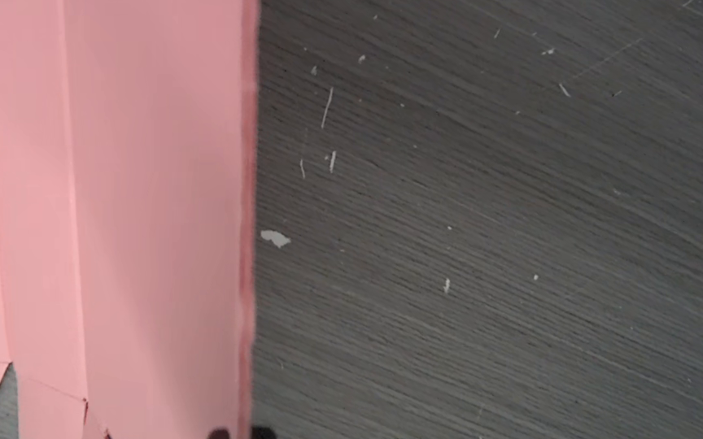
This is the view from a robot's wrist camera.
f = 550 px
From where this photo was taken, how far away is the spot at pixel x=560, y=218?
27.6 centimetres
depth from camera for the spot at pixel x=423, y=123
24.7 centimetres
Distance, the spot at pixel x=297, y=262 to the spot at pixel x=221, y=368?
14.7 centimetres
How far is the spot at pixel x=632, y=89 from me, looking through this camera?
27.5 centimetres
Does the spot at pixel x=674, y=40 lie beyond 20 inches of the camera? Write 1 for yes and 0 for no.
0
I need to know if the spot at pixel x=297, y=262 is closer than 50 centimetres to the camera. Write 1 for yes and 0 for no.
1
